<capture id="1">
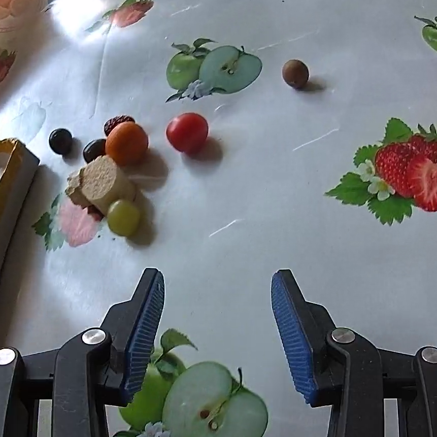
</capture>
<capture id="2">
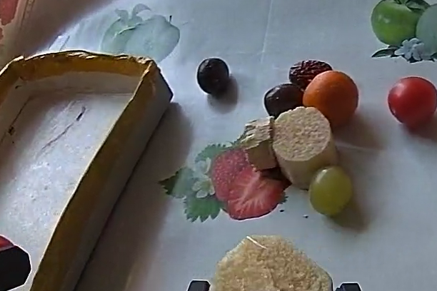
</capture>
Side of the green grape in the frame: right.
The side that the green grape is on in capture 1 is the left.
